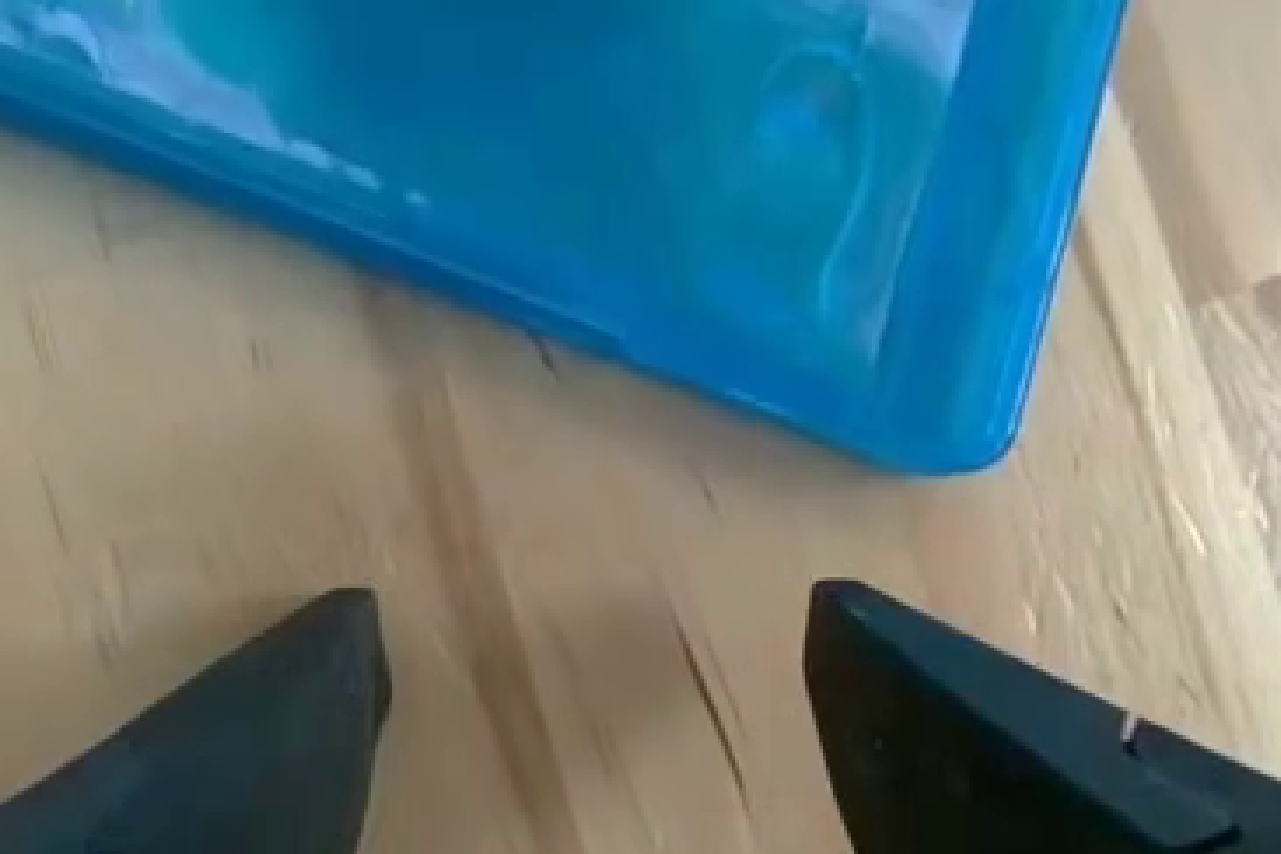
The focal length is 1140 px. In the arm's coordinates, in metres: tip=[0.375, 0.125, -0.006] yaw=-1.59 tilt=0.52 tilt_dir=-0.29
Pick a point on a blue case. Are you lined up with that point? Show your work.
Blue case: pixel (642, 57)
Where the gripper would land: (602, 622)
Gap right in the image ≈ 0.004 m
Gap up in the image ≈ 0.058 m
Image right, in the arm's axes = (cos(yaw), sin(yaw)) = (cos(-1.59), sin(-1.59)) = (-0.019, -1.000)
Image up, in the arm's axes = (-sin(yaw), cos(yaw)) = (1.000, -0.019)
Move = gap right · image right + gap up · image up = 0.004 · (-0.019, -1.000) + 0.058 · (1.000, -0.019) = (0.058, -0.005) m
Target = tip + move = (0.375, 0.125) + (0.058, -0.005) = (0.433, 0.120) m
Length of the move = √(0.058² + (-0.005)²) = 0.058 m
Lined up (within 0.02 m)? 0.058 ≥ 0.02, so no
